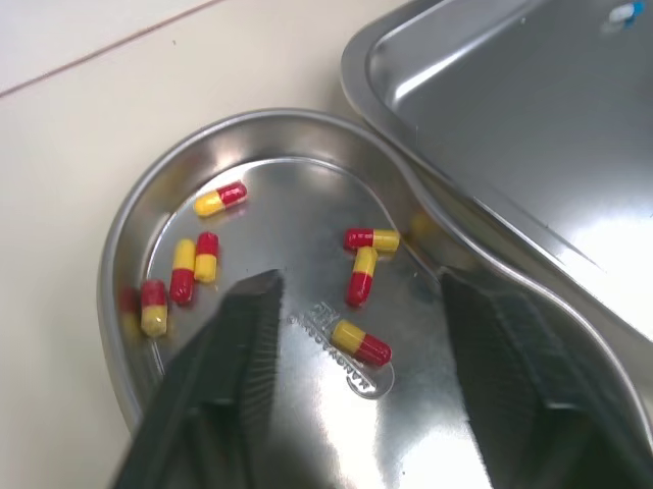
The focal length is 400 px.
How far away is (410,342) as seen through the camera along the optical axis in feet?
0.44

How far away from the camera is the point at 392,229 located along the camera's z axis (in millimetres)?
153

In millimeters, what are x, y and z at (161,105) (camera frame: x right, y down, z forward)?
(-74, -64, 176)

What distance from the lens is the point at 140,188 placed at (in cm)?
13.5

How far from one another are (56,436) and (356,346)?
90mm

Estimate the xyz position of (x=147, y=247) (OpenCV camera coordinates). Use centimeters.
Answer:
(-6.1, -0.1, 13.5)

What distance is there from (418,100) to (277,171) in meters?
0.08

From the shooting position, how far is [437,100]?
19.1 centimetres

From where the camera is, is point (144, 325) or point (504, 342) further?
point (144, 325)

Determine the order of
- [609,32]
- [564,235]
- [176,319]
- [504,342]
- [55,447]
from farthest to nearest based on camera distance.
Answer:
1. [609,32]
2. [564,235]
3. [176,319]
4. [55,447]
5. [504,342]

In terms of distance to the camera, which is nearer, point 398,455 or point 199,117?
point 398,455

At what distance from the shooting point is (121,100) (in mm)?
177

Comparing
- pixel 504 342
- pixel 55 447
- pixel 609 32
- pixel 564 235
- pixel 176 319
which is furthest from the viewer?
pixel 609 32

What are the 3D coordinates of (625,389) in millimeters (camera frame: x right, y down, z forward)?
(82, 39, 110)

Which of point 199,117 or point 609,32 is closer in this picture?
point 199,117

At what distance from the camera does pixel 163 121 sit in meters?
0.17

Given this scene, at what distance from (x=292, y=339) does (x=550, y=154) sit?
0.464 ft

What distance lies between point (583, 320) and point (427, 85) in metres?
0.13

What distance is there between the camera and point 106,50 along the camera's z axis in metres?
0.20

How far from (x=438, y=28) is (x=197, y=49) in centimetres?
12.2

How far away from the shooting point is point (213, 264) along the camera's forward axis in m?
0.14

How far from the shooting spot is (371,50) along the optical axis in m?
0.17

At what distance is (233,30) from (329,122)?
98 millimetres
